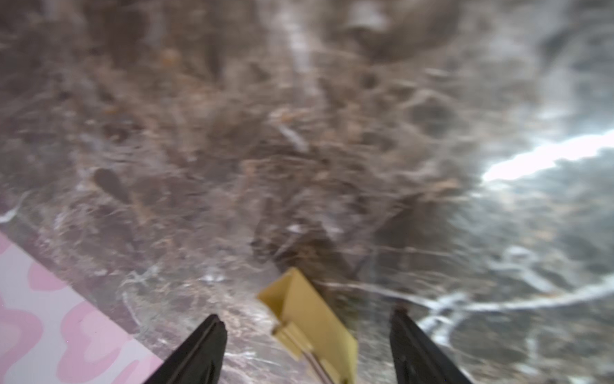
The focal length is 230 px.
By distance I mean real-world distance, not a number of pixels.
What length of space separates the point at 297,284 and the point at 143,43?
0.275ft

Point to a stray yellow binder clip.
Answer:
(311, 328)

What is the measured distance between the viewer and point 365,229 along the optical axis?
0.072 meters

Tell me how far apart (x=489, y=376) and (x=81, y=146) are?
7.32 inches

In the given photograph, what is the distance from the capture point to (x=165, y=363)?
0.212 ft

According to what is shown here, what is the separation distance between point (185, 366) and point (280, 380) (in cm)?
12.0

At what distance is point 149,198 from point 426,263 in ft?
0.345

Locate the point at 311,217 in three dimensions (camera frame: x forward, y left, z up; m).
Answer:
(0.076, -0.001, -0.008)

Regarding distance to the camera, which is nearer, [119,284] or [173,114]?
[173,114]

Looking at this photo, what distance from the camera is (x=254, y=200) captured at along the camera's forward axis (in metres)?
0.079

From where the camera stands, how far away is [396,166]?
2.39 inches

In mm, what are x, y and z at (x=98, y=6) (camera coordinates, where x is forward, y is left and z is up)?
(60, 53, 44)

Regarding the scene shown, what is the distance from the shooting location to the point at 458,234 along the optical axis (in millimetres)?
66

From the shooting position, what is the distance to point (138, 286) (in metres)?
0.137

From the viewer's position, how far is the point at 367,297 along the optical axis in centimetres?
8.9

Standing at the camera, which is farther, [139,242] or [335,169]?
[139,242]

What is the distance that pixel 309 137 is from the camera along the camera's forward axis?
0.062 m

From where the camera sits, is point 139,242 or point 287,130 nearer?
point 287,130
